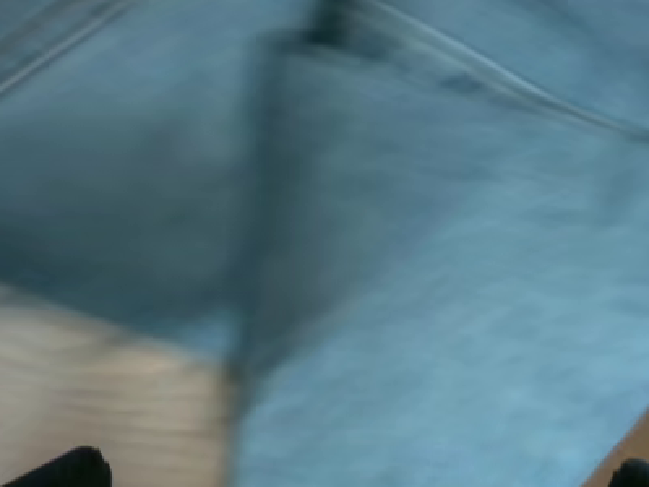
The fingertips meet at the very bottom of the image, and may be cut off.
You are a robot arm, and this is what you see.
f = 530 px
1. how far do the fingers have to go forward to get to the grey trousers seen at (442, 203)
5.1 in
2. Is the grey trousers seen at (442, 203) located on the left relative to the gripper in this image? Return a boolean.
False
